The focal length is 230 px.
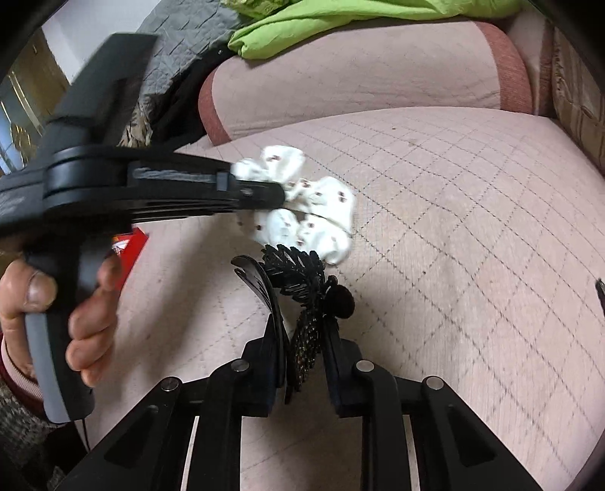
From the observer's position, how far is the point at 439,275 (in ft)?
0.46

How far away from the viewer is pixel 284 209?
16.7 cm

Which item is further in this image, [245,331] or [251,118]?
[251,118]

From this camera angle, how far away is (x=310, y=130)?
35.2 cm

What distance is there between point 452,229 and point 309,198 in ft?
0.39

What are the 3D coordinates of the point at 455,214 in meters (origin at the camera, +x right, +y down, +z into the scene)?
(0.132, -0.038, 0.160)

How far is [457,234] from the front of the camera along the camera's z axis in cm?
15.1

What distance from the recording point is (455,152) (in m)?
0.20

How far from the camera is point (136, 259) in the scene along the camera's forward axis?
31.2cm

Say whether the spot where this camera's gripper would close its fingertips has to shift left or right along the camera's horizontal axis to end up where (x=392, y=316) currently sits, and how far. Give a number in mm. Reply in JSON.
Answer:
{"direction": "right", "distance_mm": 60}

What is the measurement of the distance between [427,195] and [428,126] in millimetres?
159

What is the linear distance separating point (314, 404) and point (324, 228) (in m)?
0.12

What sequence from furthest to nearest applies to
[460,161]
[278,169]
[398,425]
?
[460,161] > [278,169] > [398,425]

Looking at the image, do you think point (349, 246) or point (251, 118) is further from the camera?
point (251, 118)

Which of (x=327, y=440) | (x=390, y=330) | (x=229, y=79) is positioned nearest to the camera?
(x=327, y=440)

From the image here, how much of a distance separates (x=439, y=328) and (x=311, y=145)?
290mm

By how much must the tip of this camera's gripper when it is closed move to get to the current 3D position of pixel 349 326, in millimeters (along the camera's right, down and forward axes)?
(33, 8, 19)

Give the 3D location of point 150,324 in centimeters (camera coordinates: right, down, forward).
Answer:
(-16.7, 7.3, 21.5)

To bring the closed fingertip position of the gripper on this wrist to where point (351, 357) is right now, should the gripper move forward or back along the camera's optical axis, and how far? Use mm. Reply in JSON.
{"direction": "back", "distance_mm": 44}

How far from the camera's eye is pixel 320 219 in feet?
0.58

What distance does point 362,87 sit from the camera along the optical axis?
1.087 ft

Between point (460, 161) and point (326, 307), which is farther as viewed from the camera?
point (460, 161)

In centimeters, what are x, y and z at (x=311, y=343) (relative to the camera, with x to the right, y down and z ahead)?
(0.6, 4.2, 11.2)

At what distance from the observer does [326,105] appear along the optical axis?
1.262ft

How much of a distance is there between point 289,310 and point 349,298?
0.209 feet

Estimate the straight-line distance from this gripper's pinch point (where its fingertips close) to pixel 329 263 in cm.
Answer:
6.7

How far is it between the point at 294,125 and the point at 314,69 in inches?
5.06
